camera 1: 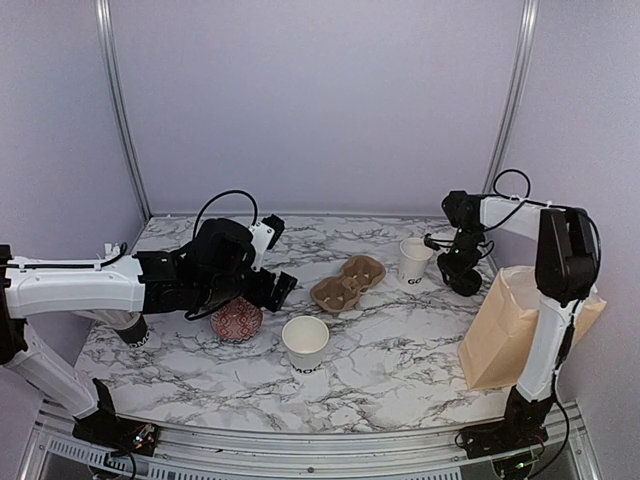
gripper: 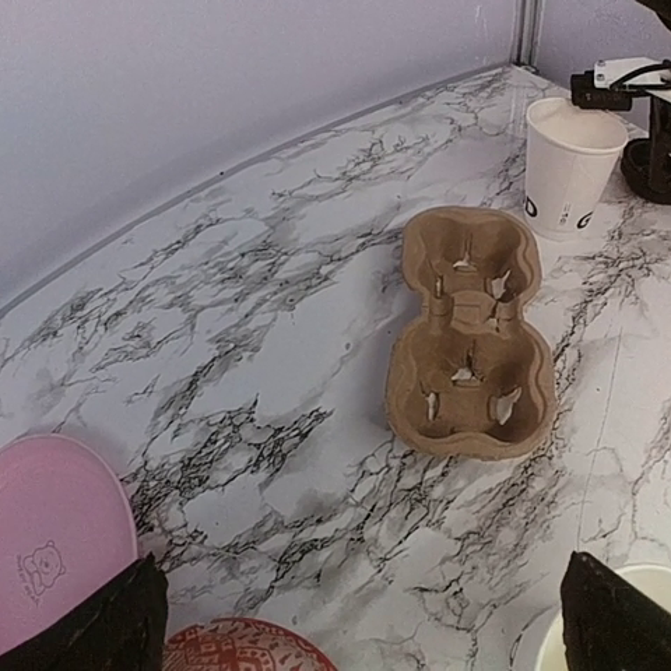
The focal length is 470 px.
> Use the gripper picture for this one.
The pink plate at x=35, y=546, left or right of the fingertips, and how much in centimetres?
left: 24.5 centimetres
